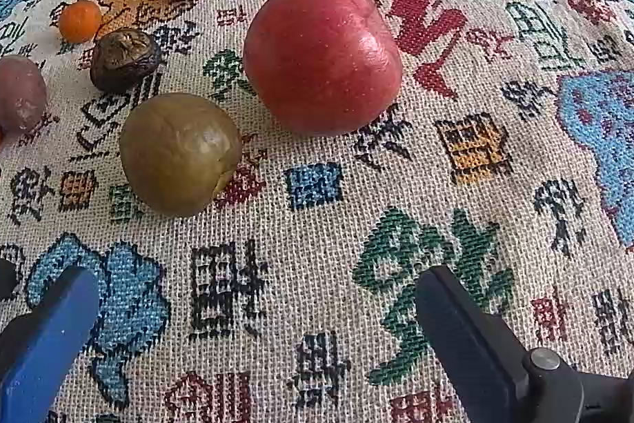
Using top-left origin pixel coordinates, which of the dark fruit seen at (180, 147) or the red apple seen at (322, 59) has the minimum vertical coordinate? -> The red apple.
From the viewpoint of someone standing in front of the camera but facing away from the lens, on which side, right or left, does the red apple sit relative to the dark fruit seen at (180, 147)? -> Right.
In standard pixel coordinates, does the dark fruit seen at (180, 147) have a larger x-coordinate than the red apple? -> No.
